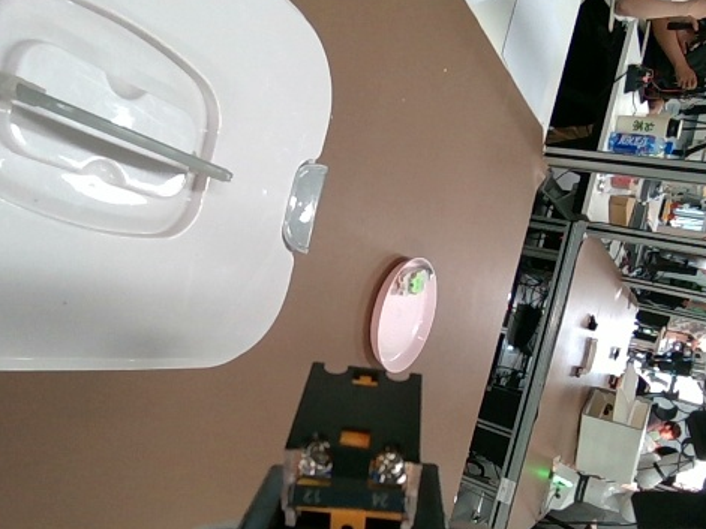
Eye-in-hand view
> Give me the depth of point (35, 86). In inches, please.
About 9.1 inches
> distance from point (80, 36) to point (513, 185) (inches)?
About 42.0 inches
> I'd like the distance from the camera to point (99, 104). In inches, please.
About 10.9 inches
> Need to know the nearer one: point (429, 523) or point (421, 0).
Point (429, 523)
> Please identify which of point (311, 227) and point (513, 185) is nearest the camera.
Point (311, 227)
